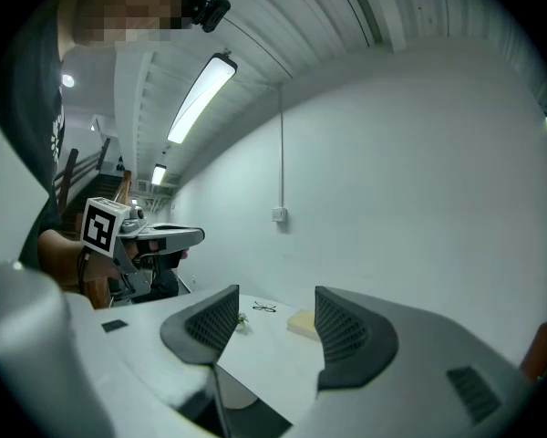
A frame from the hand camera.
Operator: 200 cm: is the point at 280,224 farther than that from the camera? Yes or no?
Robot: no
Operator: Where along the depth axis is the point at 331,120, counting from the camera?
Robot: about 29 in
